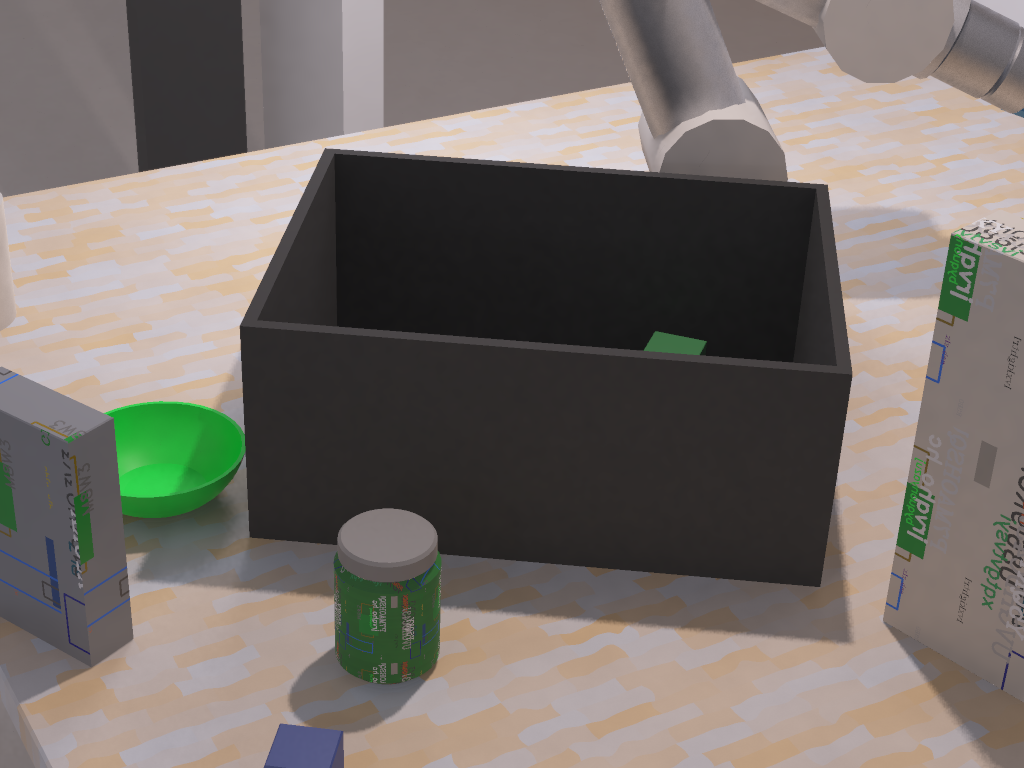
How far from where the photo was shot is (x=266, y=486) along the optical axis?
1.244 meters

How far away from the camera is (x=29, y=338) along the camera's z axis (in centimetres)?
150.0

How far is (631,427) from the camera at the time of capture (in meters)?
1.191

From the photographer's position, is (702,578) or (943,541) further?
(702,578)

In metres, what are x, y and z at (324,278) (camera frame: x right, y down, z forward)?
(-0.149, -0.084, 1.430)

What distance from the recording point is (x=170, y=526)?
127.5 cm

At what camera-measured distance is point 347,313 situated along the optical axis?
4.929 ft

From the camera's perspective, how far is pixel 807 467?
1193 millimetres

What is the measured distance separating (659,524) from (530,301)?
31.3cm

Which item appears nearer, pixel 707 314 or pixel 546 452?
pixel 546 452

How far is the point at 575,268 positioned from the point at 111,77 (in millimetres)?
2669

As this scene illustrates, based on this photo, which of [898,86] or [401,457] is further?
[898,86]

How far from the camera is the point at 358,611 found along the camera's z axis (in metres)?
1.104

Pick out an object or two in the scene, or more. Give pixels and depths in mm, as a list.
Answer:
- box (61,522): 1091 mm
- jar (387,596): 1093 mm

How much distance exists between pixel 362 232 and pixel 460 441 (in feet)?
1.027

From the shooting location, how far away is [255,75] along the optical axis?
155.16 inches

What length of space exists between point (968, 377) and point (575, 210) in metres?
0.434

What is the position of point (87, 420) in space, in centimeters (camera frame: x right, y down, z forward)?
(-25.4, 2.2, 107.5)
